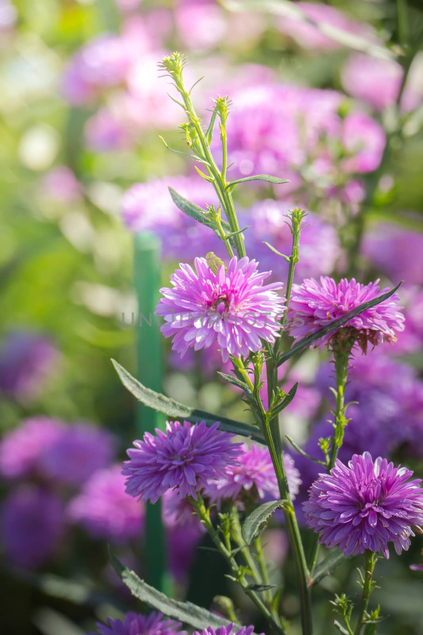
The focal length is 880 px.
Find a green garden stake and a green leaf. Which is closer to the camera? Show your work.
Green garden stake: at (149, 380), depth ~ 38.5 cm
Green leaf: at (182, 409), depth ~ 26.8 cm
Compare the depths: 26.8 < 38.5
Closer: green leaf
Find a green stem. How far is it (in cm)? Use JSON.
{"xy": [339, 419], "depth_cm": 27.3}
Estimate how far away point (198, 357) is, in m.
0.470
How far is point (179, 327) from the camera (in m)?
0.248
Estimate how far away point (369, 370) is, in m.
0.411
